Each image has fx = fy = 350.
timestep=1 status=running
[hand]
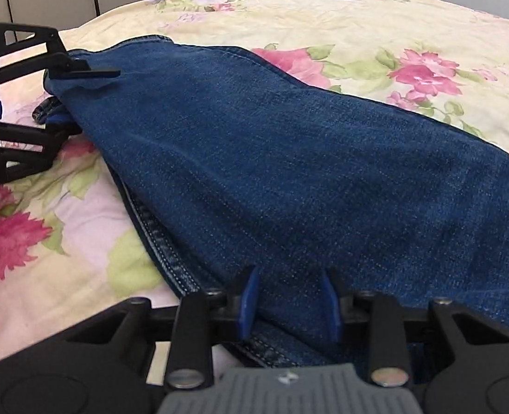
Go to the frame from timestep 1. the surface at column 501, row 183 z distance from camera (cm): 17.0
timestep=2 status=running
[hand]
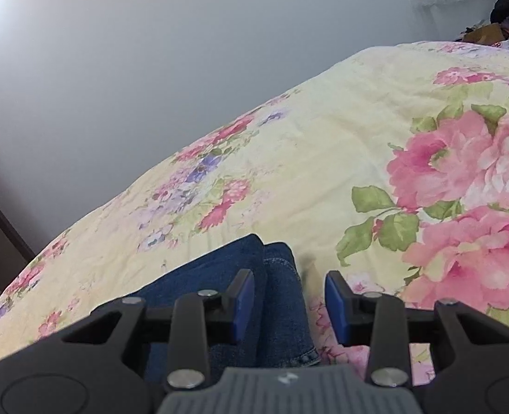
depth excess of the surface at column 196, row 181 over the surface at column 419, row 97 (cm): 28.7
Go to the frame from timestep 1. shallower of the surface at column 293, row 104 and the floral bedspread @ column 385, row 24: surface at column 293, row 104
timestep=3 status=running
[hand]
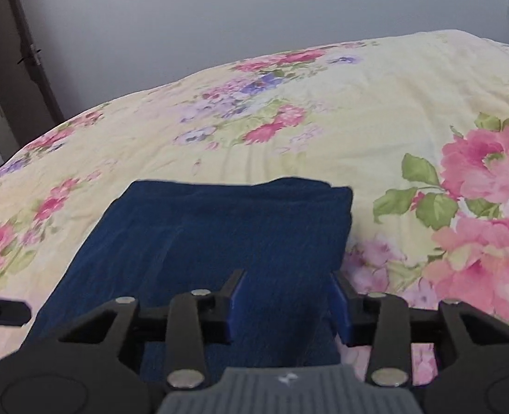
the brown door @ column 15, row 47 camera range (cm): 183.5
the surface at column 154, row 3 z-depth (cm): 177.8
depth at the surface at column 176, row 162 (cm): 53.6
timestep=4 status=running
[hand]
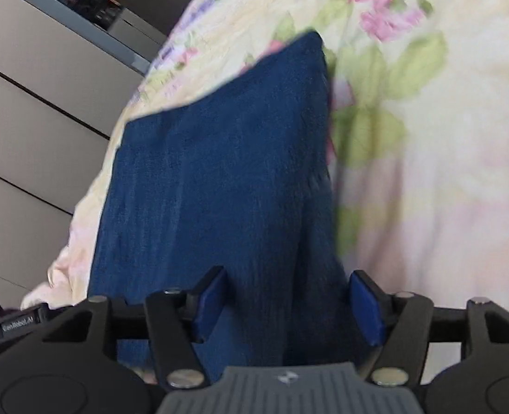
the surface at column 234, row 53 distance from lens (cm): 41.0
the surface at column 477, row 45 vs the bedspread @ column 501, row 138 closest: bedspread @ column 501, row 138
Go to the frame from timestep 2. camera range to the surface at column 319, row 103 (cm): 68.3
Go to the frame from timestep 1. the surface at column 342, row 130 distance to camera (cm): 21.4
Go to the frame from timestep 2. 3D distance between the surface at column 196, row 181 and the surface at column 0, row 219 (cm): 205.0
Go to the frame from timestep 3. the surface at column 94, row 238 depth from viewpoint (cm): 30.2
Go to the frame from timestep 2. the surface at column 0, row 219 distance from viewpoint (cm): 193.0
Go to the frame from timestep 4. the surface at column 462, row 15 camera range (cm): 16.2
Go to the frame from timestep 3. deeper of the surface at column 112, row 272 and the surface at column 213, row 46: surface at column 213, row 46
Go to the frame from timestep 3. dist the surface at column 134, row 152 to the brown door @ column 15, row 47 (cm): 216.6
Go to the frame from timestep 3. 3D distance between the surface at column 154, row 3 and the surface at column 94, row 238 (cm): 199.2
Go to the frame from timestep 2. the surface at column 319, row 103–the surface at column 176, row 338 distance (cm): 67.3
